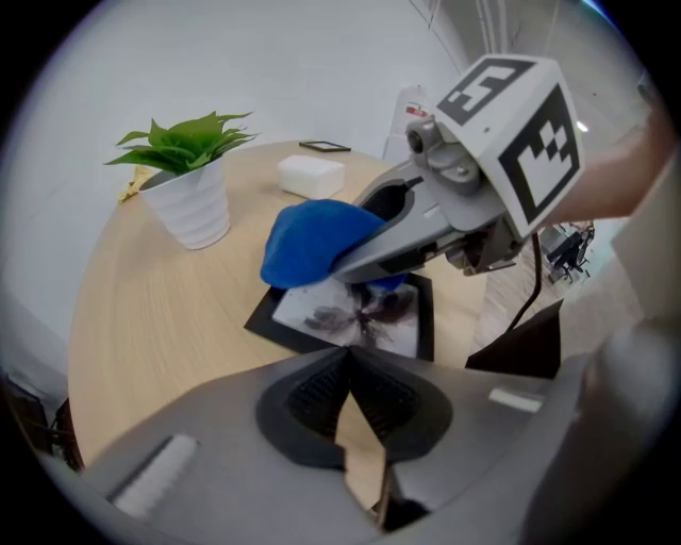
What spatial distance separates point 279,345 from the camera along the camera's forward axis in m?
0.116

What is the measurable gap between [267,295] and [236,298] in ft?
0.111

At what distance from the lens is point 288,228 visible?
11.4cm

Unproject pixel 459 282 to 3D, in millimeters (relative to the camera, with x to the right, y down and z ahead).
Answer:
(155, 14, 187)

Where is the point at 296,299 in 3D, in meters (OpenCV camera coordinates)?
(-0.041, 0.025, 0.137)

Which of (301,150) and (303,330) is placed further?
(301,150)

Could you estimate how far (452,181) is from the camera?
6.9 cm

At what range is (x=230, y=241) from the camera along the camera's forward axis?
0.185 meters

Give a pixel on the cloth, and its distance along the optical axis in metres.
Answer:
(310, 240), 0.114 metres

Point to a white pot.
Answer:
[192, 180]

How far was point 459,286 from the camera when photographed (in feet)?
0.595

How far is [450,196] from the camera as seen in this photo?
77 mm

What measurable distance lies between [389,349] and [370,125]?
1478 mm

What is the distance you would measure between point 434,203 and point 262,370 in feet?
0.438

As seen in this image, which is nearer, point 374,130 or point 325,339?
point 325,339

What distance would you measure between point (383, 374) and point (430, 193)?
0.362 feet

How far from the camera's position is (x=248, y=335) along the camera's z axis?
0.387ft

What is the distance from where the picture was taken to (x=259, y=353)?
0.363ft

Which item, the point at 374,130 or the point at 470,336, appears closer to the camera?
the point at 470,336
